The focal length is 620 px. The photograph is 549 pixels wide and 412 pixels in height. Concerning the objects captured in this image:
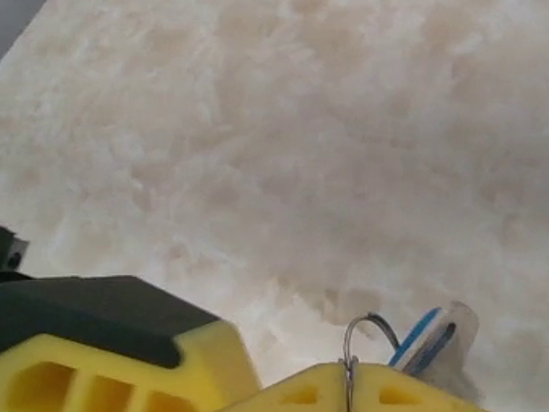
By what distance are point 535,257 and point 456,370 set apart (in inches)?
3.09

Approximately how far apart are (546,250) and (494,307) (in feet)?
0.146

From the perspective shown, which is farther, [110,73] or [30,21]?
[30,21]

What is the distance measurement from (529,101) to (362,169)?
0.120 meters

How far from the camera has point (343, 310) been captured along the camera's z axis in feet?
1.268

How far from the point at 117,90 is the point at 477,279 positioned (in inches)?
15.04

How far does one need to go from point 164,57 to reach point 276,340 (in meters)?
0.302

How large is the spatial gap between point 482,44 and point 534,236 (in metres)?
0.152

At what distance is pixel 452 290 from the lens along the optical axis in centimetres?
35.9

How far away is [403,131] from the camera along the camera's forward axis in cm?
42.2

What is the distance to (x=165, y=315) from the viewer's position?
0.448 feet

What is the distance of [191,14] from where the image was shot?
0.589 m

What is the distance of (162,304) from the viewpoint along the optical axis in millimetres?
145

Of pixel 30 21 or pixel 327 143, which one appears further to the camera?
pixel 30 21

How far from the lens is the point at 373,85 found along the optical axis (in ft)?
1.479

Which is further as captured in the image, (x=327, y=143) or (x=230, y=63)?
(x=230, y=63)

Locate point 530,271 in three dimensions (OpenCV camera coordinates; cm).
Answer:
(14.6, 3.8, 34.2)

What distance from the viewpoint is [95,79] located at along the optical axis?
61.0cm

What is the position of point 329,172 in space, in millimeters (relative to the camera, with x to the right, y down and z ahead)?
(39, -24, 437)

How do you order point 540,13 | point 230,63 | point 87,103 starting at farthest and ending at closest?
point 87,103, point 230,63, point 540,13

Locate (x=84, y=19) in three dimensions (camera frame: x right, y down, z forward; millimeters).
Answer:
(-199, -197, 666)

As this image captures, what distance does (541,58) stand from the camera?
395mm

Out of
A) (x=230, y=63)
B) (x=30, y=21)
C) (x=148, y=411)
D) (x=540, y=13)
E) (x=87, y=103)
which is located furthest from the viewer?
(x=30, y=21)
